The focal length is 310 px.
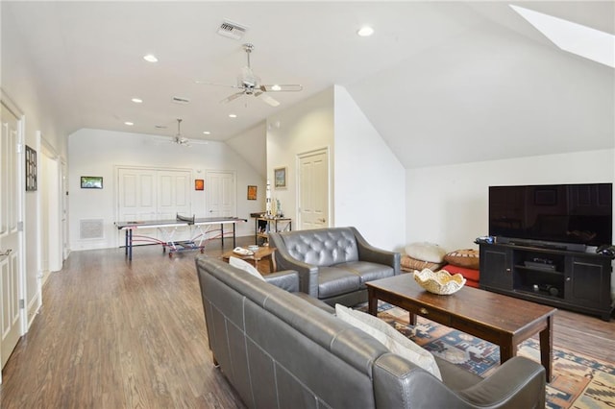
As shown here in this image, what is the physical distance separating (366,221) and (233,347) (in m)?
3.77

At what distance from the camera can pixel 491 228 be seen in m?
4.09

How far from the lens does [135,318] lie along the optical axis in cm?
326

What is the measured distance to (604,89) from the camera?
302cm

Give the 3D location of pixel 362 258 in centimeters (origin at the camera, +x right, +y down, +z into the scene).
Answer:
(70, 69, 388)

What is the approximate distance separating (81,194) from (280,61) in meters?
6.65

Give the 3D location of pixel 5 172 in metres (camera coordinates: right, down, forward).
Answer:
(-2.38, -0.25, 2.41)

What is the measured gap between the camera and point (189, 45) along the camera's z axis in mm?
3449

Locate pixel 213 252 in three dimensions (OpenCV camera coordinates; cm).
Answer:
(-223, 113, 728)

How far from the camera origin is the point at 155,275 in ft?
16.7

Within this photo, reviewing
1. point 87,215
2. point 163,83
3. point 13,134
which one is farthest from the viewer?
point 87,215

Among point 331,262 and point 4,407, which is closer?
point 4,407

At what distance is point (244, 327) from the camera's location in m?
1.52

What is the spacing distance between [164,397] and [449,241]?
4616mm

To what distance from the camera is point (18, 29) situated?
2779 mm

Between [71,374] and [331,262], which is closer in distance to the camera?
[71,374]

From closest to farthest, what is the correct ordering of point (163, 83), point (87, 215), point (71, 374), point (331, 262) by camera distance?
point (71, 374)
point (331, 262)
point (163, 83)
point (87, 215)

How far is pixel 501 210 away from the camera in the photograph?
4.01 metres

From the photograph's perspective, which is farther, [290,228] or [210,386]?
[290,228]

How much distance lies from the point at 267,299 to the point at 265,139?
6.92 m

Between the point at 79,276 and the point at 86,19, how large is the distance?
4000 mm

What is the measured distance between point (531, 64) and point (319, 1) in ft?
7.52

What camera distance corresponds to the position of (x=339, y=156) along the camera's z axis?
4816mm
